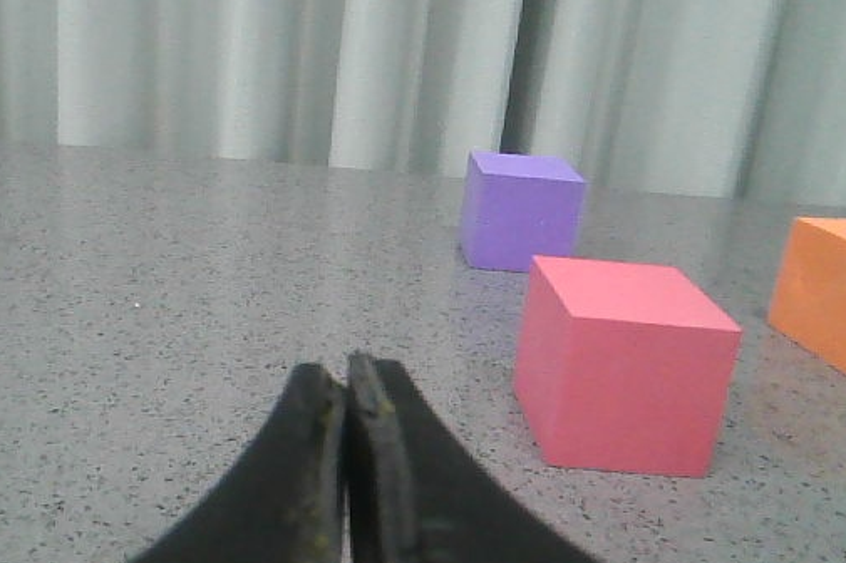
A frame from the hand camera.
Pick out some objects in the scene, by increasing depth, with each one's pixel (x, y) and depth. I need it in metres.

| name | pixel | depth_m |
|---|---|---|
| pink block | [620, 366] | 0.290 |
| purple block | [515, 208] | 0.487 |

